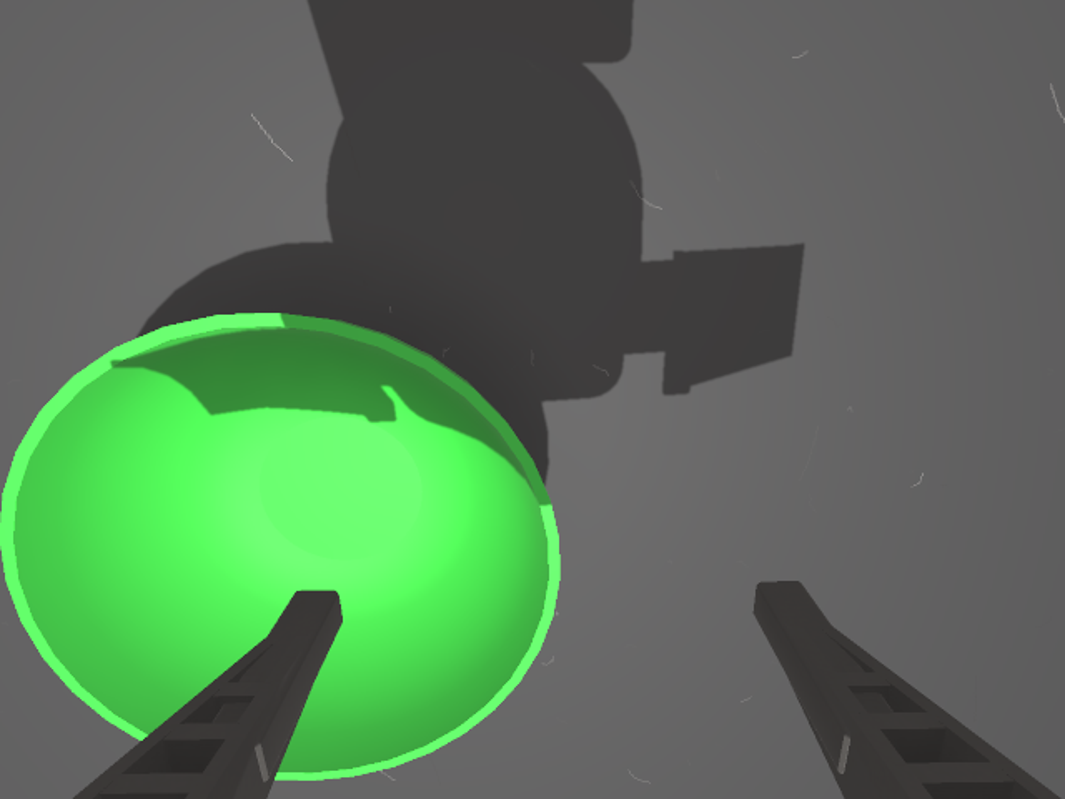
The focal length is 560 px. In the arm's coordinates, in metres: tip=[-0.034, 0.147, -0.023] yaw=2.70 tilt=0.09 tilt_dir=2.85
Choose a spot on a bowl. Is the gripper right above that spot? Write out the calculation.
Bowl: pixel (270, 505)
Where the gripper would land: (528, 496)
Gap right in the image ~ -0.087 m
Gap up in the image ~ -0.017 m
Image right, in the arm's axes = (cos(yaw), sin(yaw)) = (cos(2.70), sin(2.70)) = (-0.904, 0.427)
Image up, in the arm's axes = (-sin(yaw), cos(yaw)) = (-0.427, -0.904)
Move = gap right * image right + gap up * image up = -0.087 * (-0.904, 0.427) + (-0.017) * (-0.427, -0.904) = (0.086, -0.022) m
Target = tip + move = (-0.034, 0.147) + (0.086, -0.022) = (0.052, 0.125) m
Distance to move = sqrt(0.086**2 + (-0.022)**2) = 0.089 m
Lined up (within 0.02 m)? 0.089 >= 0.02, so no
